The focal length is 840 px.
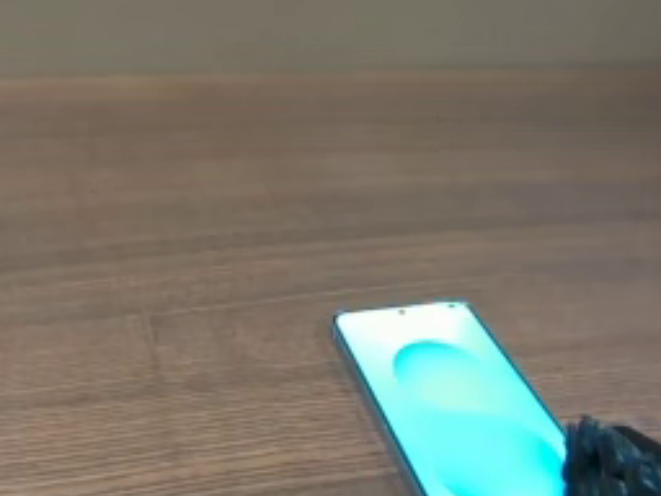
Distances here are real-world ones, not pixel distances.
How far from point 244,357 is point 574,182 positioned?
28.1 cm

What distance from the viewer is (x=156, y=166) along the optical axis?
499mm

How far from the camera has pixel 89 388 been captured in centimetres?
34.2

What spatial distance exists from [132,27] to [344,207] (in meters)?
0.224

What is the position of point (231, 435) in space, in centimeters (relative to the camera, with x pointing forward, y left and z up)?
(33.5, 4.0, -7.3)

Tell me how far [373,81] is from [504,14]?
0.127 m

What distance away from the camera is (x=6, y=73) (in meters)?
0.572

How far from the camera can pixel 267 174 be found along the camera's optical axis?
50.9 cm

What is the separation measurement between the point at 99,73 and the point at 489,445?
39.8 cm

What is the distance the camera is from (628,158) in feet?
1.967

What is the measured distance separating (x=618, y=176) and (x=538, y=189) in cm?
6.7

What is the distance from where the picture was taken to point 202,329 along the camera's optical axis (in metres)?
0.385

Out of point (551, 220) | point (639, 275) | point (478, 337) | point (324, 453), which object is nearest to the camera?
point (324, 453)

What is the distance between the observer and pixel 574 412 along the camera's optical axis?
0.380 m

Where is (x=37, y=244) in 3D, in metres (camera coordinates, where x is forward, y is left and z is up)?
(0.416, 0.151, 0.002)

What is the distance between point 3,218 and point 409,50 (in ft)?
1.220

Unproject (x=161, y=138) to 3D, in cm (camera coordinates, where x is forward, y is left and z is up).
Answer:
(53.1, 11.0, 7.1)

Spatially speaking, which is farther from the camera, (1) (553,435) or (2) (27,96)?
(2) (27,96)

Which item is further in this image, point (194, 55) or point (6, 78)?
point (194, 55)

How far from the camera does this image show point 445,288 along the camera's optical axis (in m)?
0.440

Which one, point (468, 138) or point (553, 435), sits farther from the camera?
point (468, 138)

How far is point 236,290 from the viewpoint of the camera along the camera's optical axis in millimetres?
413

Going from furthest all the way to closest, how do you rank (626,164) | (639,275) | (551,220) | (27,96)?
(626,164) > (27,96) > (551,220) > (639,275)
